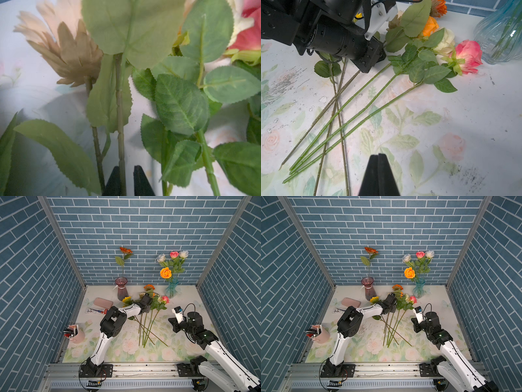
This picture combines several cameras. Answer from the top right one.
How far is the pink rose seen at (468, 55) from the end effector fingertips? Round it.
~30 centimeters
